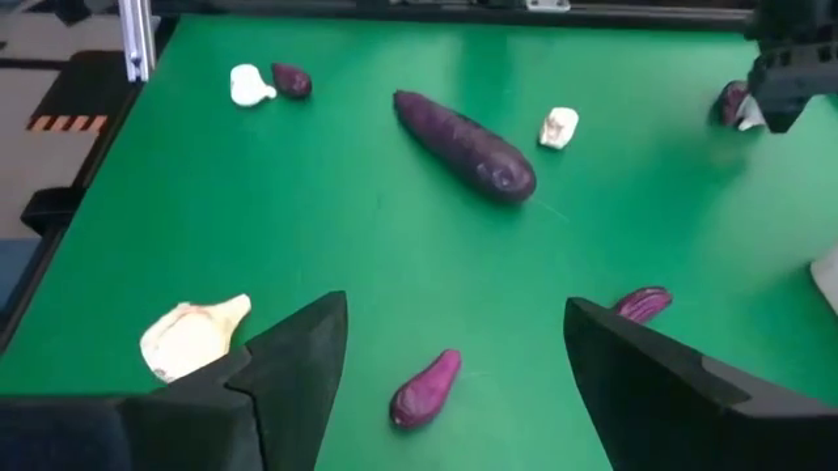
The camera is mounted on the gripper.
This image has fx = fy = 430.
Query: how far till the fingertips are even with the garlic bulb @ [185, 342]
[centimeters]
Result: Roughly 9.8 cm
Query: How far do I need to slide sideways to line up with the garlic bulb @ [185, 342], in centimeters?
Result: Left 13.8 cm
